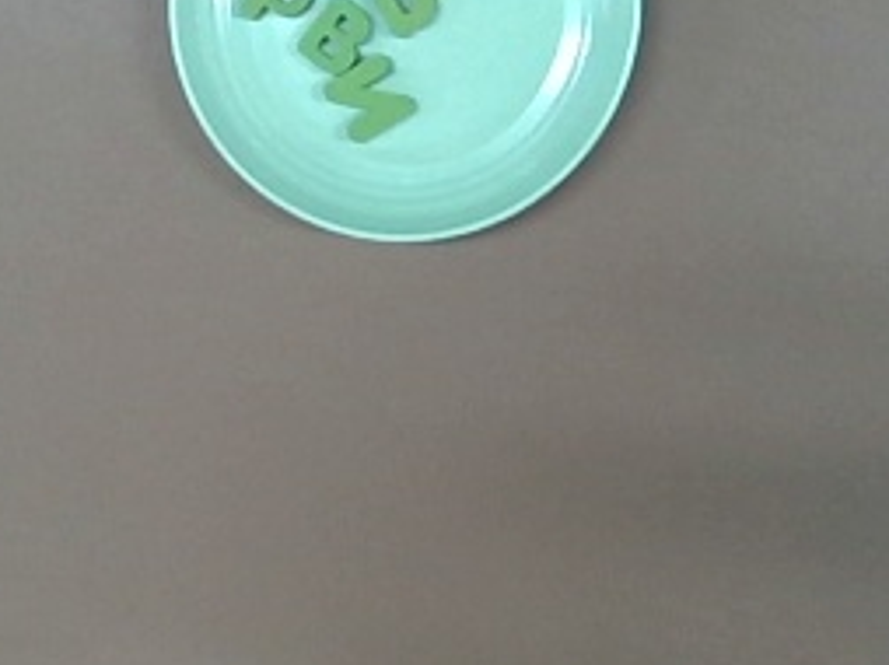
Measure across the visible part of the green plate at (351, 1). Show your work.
True span ≈ 19.8 cm
Endpoints: (173, 1), (638, 1)
Span in pixels = 638 - 173 = 465 px
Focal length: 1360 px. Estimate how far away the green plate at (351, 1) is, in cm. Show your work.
Distance = focal length * true span / span in pixels = 1360 * 19.8 / 465 = 57.9 cm
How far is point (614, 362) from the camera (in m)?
0.619
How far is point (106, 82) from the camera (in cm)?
61.0
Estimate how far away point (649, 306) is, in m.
0.615
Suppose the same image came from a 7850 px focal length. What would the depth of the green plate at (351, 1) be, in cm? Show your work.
Distance = focal length * true span / span in pixels = 7850 * 19.8 / 465 = 334.3 cm
